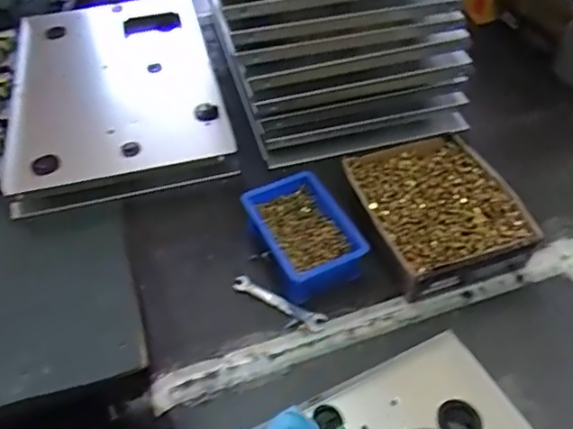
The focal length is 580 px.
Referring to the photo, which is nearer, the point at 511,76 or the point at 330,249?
the point at 330,249

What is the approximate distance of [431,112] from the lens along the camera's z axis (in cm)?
85.4

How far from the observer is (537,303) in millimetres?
668

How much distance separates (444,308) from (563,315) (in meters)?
0.133

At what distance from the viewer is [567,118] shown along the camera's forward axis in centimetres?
94.4

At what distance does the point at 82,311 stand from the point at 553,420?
0.534m

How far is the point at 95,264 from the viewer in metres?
0.732

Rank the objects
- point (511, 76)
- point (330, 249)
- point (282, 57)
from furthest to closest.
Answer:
point (511, 76) → point (282, 57) → point (330, 249)

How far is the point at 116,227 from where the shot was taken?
759 mm

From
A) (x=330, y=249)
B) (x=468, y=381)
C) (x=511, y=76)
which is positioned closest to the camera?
(x=468, y=381)

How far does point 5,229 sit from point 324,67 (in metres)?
0.476

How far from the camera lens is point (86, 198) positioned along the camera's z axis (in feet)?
2.507

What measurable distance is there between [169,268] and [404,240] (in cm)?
28.8

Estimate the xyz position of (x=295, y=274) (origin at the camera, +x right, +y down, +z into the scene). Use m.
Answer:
(0.010, 0.067, 0.646)

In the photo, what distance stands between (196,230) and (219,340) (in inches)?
6.48

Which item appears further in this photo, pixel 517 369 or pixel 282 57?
pixel 282 57

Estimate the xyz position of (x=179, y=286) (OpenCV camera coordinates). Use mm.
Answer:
(-128, 86, 692)

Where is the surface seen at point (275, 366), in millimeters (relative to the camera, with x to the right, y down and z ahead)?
(-12, 162, 614)

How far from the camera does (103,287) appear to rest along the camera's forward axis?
711 mm

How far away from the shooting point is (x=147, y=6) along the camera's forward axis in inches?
43.64

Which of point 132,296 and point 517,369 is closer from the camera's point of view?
point 517,369

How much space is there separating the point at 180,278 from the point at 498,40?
0.781 metres

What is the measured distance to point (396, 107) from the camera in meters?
0.833
